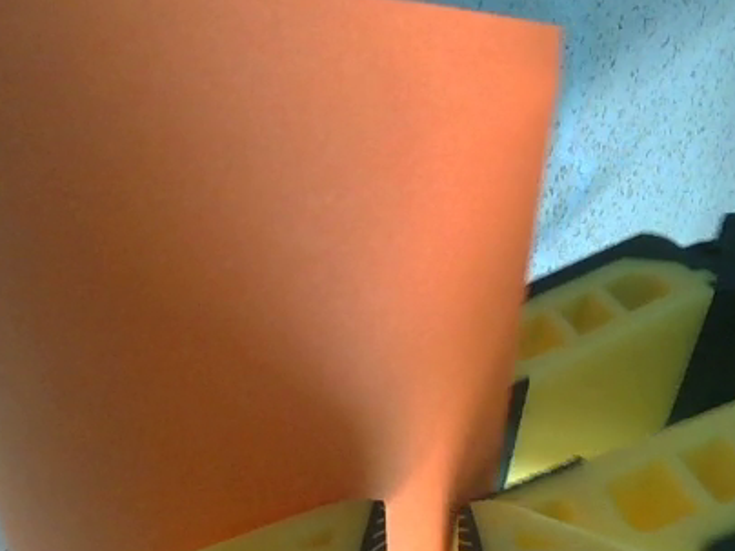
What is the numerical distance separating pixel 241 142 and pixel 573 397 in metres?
0.086

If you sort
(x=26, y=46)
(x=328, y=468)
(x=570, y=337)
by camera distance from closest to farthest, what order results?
1. (x=26, y=46)
2. (x=328, y=468)
3. (x=570, y=337)

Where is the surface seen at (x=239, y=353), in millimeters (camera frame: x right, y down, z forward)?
(-15, 9, 85)

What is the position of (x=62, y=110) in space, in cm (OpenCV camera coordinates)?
(-3.1, -1.7, 7.3)

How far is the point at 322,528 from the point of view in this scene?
3.14 inches

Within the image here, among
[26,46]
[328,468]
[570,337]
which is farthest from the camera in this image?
[570,337]

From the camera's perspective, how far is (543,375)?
12.7 cm

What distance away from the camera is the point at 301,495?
0.093 metres

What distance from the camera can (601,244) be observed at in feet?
0.944

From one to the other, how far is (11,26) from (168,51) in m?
0.015

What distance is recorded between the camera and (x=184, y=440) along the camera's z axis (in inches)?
3.52

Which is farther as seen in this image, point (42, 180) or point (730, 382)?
point (730, 382)

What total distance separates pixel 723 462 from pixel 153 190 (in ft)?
0.292

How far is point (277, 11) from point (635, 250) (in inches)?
4.08

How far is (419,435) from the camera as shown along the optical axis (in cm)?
9.6

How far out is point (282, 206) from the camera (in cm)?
7.8

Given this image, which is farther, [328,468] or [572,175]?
[572,175]

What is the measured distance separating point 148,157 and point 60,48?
13 millimetres

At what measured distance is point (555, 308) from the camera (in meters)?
0.140

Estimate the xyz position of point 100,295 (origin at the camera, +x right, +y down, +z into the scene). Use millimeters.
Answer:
(-30, 2, 81)

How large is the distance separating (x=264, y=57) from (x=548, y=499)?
74 millimetres

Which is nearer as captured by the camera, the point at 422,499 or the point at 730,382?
the point at 422,499

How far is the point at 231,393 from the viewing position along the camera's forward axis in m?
0.087
